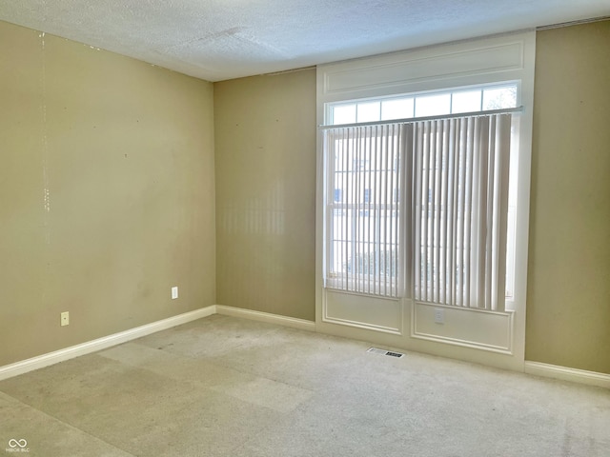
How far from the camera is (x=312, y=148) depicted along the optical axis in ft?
13.5

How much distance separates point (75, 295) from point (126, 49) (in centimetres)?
217

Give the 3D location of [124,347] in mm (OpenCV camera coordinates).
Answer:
(-1616, 1070, 3688)

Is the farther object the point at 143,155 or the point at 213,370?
the point at 143,155

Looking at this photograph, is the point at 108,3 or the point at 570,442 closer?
the point at 570,442

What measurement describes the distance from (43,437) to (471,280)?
3054mm

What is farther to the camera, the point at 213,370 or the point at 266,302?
the point at 266,302

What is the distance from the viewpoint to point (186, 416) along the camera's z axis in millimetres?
2514

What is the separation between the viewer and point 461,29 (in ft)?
10.2

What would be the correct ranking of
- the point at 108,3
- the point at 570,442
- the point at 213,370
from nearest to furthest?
1. the point at 570,442
2. the point at 108,3
3. the point at 213,370

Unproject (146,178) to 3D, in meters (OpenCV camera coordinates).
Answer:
(-1.54, -0.49, 4.01)

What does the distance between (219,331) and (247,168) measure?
176 centimetres

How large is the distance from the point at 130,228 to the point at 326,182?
1914 mm

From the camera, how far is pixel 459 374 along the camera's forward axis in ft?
10.3

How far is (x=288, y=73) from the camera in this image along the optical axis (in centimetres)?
420

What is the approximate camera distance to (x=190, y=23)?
301 cm

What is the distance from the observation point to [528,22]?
294 cm

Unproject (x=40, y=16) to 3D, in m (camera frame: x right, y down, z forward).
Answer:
(-1.86, -1.49, 2.89)

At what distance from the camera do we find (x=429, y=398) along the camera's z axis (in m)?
2.77

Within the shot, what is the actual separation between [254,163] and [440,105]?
1.99m

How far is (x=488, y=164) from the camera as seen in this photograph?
10.4 ft

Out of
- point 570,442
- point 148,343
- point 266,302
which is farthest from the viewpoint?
point 266,302

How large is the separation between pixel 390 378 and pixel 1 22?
383 cm
